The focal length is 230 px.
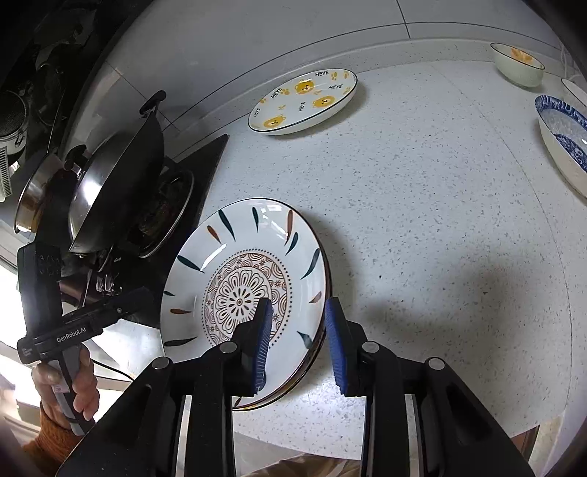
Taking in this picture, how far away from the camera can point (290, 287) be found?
191mm

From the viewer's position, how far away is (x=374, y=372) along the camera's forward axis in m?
0.065

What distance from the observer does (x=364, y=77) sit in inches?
12.26

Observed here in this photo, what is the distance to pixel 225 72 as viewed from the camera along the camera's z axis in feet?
1.144

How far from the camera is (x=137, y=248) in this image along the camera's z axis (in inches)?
14.66

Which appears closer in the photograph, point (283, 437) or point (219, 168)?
point (283, 437)

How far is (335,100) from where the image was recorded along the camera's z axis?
29.7 centimetres

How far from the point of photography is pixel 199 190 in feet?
1.193

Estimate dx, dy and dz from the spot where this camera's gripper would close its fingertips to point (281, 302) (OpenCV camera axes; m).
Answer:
(-0.012, 0.011, 0.060)

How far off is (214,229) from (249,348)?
18.5 cm

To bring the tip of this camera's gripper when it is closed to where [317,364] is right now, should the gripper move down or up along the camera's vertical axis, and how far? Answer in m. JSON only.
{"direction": "down", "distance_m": 0.057}

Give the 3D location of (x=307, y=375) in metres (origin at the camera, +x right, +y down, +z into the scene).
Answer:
(0.010, 0.103, 0.161)

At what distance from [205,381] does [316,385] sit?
0.408 ft

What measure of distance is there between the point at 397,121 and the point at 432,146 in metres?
0.066

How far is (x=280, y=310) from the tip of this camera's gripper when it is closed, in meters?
0.062

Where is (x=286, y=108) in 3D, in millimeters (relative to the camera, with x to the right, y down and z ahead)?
(-15, -253, 352)

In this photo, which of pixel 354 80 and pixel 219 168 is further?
pixel 219 168

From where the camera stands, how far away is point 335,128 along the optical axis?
27.5 centimetres

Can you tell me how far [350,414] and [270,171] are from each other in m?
0.291

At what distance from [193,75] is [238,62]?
10.8cm

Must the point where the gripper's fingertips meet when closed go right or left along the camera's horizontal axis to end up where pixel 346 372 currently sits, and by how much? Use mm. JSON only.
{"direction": "right", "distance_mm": 17}

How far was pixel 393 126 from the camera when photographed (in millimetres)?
232

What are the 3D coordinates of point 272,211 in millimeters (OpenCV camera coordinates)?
(-21, -33, 207)

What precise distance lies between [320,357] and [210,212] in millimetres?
257

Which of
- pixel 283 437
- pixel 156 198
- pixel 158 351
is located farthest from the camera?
pixel 156 198

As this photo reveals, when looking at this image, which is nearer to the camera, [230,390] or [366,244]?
[230,390]

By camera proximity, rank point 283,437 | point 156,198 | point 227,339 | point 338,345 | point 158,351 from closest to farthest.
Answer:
point 338,345 < point 283,437 < point 227,339 < point 158,351 < point 156,198
